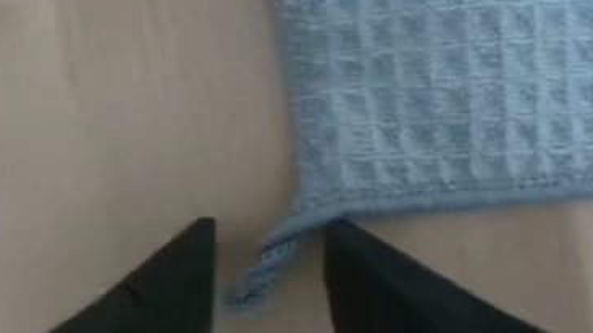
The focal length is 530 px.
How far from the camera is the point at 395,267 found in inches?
3.35

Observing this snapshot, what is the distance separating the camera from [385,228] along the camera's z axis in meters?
0.100

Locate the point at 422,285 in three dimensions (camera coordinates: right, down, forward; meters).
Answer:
(0.018, 0.017, 0.079)

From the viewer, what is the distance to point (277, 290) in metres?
0.100

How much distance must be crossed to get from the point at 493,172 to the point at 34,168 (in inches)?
3.43

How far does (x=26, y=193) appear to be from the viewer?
10.0 cm

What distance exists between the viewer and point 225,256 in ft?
0.323

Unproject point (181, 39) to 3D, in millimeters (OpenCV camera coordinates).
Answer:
(-22, -25, 100)

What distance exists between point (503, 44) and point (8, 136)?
95 mm

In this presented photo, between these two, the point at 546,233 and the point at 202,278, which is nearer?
the point at 202,278

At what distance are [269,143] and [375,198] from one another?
22 millimetres

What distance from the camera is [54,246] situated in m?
0.101

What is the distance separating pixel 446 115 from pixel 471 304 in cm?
3.6

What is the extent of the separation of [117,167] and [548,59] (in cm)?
8.2

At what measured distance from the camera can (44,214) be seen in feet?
0.329

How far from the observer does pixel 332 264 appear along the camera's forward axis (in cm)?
10.2

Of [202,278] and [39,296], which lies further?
[39,296]

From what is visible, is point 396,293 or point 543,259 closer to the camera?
point 396,293

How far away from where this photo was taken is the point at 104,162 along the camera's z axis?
10.1 centimetres

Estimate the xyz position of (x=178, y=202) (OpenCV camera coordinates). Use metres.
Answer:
(-0.023, 0.007, 0.101)

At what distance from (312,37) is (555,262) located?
6.1cm
